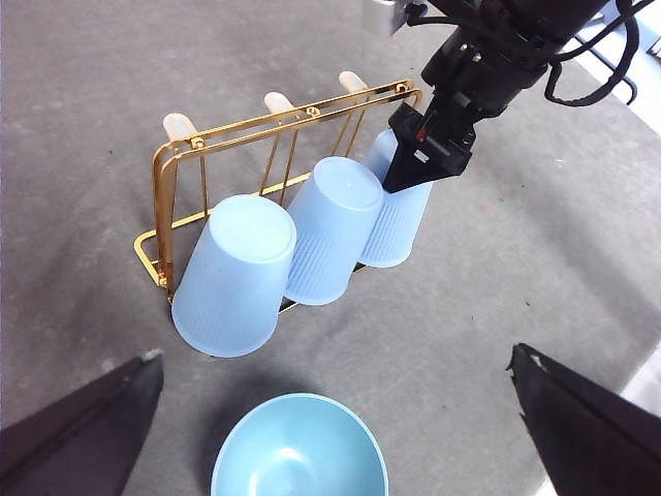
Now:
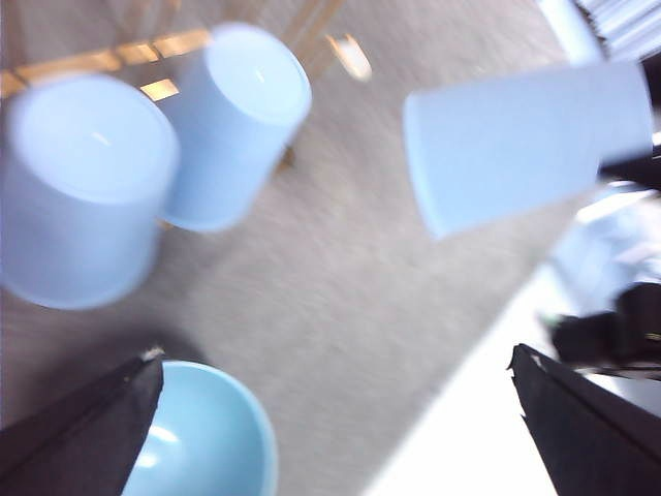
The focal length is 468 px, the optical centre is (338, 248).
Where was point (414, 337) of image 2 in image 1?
hidden
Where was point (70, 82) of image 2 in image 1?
[237, 199]
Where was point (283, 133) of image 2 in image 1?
[367, 217]
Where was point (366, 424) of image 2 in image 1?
[477, 476]
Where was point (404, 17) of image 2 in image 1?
[480, 131]
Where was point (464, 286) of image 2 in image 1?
[570, 352]
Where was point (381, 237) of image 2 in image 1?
[476, 308]
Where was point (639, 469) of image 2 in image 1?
on the gripper
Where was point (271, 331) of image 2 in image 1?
[381, 386]
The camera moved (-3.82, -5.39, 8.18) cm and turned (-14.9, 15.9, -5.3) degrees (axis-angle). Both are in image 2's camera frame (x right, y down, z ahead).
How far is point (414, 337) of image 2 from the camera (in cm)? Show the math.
Same point in image 1: hidden, so can't triangulate
Depth by eye ≈ 43.8 cm
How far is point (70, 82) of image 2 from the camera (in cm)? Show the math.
Same point in image 1: (237, 199)
Lens distortion: small
Without the rotation = (237, 199) rotated by (14.9, -15.9, 5.3) degrees = (87, 38)
Parallax in y = 38 - 82 = -44 px
Pixels from centre = 38 - 248 = -210 px
Depth = (focal length · move down - pixels from centre · move ahead) / parallax = (468 · (-5.39) - (-210) · 8.18) / (-44) = (-2522.52 - (-1717.8)) / (-44) = -804.72 / (-44) = 18.3 cm
